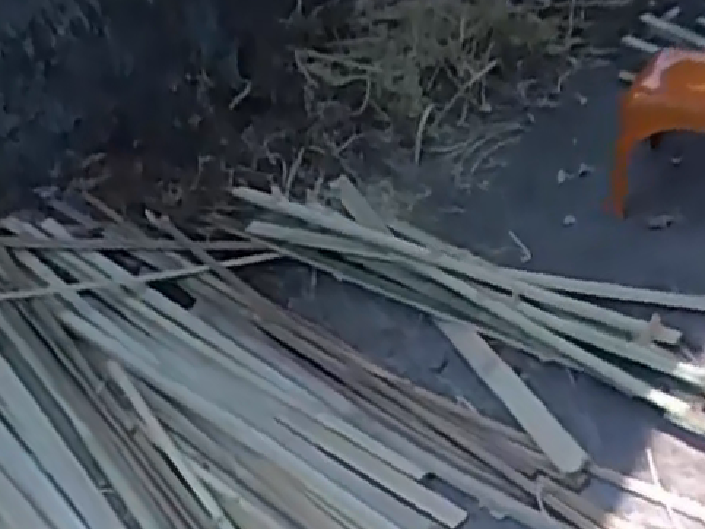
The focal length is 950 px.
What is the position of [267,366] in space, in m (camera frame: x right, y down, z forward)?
(-0.125, 0.151, 1.418)

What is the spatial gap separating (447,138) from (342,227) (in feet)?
1.673

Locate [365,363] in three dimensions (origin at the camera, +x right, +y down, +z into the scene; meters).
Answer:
(0.020, 0.147, 1.418)

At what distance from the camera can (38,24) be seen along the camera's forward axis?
7.027 feet

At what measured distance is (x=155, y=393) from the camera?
1346 mm

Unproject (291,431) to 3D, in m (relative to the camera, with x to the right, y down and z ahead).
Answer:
(-0.083, 0.227, 1.286)

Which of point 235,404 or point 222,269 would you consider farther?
point 222,269

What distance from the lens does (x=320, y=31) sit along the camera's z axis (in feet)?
7.716

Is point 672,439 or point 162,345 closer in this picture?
point 672,439

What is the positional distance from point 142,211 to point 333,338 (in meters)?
0.541

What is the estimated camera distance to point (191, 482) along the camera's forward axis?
1.173m

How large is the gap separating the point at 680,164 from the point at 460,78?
565mm

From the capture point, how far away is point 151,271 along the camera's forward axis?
5.359ft

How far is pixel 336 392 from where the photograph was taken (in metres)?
1.357

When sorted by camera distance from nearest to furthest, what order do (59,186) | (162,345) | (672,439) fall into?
1. (672,439)
2. (162,345)
3. (59,186)

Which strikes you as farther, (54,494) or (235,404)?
(235,404)

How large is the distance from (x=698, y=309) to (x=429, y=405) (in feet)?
1.460

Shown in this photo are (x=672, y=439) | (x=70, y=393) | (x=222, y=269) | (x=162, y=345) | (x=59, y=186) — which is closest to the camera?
(x=672, y=439)

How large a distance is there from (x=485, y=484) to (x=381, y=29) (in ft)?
5.027

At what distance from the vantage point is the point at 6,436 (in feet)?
4.218

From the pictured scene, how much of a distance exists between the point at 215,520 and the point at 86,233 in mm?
799

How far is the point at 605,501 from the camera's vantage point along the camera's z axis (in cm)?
111.9

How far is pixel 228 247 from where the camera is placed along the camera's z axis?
5.622 feet
